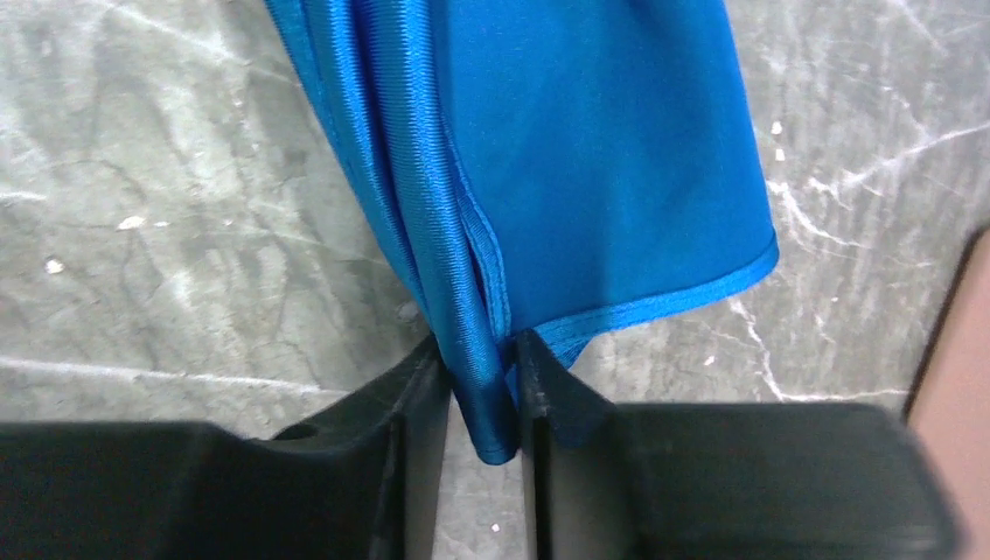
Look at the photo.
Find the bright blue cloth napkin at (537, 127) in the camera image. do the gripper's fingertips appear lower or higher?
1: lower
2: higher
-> 1
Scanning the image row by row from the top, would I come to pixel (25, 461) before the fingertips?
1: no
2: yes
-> 1
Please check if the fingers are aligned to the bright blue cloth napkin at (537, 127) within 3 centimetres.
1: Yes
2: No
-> 2
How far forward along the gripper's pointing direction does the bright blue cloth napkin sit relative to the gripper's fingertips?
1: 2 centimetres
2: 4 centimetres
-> 2
